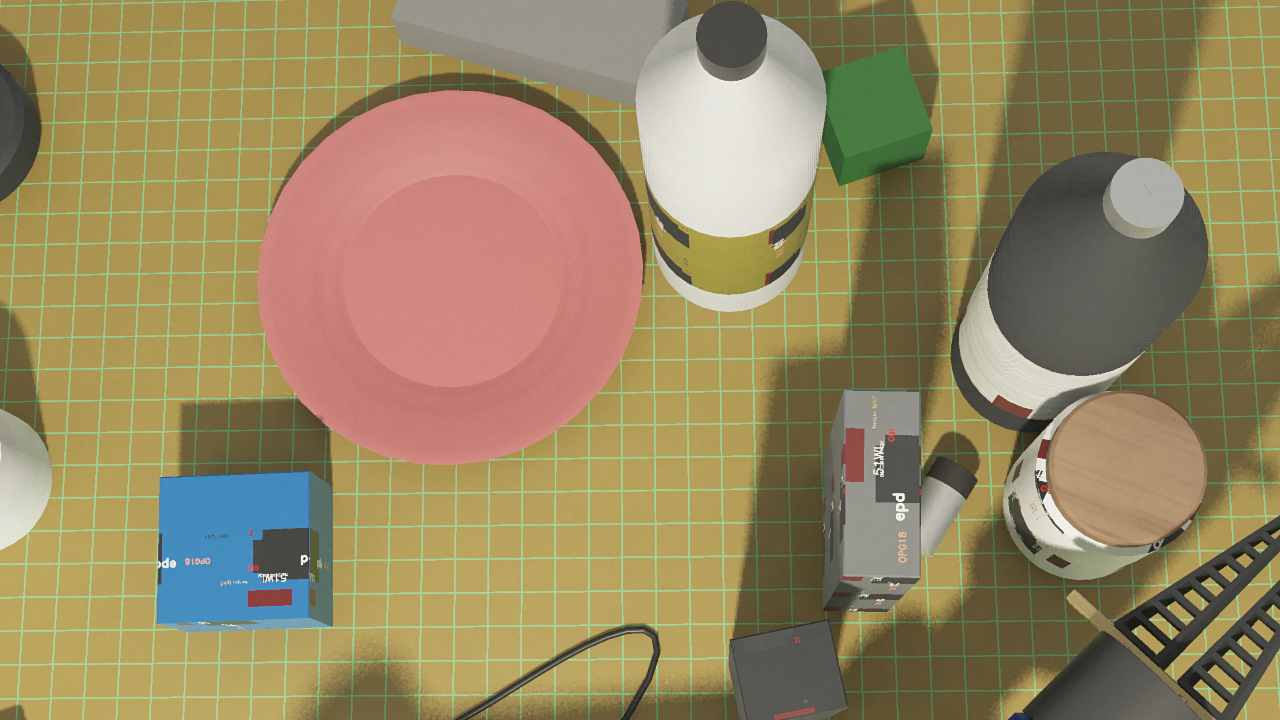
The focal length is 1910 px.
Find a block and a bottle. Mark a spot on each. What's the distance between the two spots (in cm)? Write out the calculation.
Block: pixel (873, 117), depth ≈ 106.3 cm
Bottle: pixel (730, 154), depth ≈ 85.2 cm
Offset across the image ≈ 10.0 cm
Depth offset = 106.3 − 85.2 = 21.1 cm
Total distance = √(offset across the image² + depth offset²) = √(10.0² + 21.1²) = 23.3 cm
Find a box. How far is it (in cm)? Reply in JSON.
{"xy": [872, 501], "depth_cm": 88.0}
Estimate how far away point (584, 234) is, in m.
1.10
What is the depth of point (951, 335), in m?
1.09
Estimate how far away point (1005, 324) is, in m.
0.91
